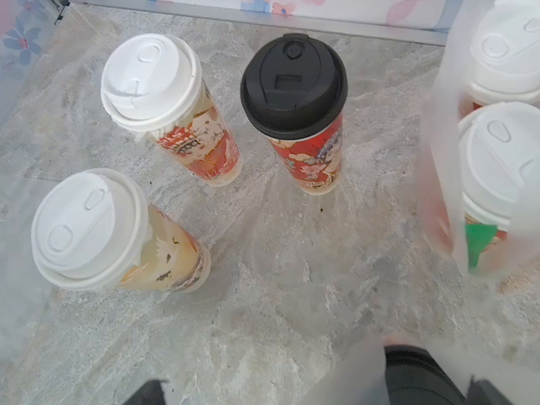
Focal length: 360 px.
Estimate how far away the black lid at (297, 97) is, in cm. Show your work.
True size ~ 8.2 cm
Edges: (272, 40), (314, 133)
Size in pixels = sqrt((314 - 272)**2 + (133 - 40)**2) = 102 px
Depth = focal length * true size / size in pixels = 360 * 8.2 / 102 = 28.9 cm
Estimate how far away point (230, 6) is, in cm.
57.7
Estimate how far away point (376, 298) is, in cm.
39.7
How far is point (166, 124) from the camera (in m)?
0.305
